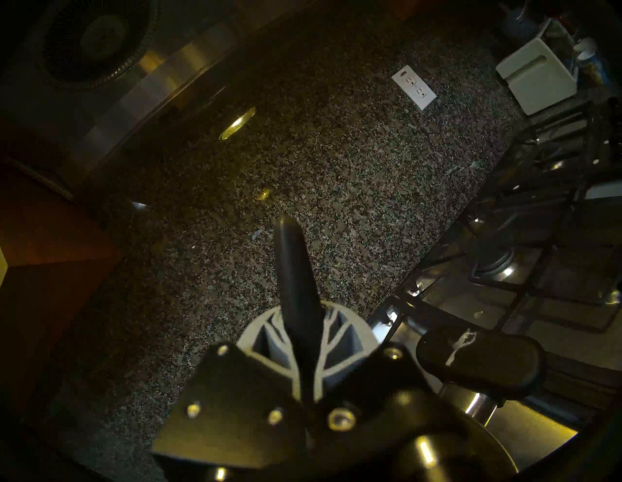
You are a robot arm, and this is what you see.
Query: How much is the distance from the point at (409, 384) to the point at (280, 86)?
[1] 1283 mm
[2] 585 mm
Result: 2
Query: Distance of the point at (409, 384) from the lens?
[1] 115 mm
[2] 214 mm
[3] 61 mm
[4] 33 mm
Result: 3
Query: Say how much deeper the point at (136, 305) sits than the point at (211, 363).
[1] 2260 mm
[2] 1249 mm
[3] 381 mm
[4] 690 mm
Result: 3
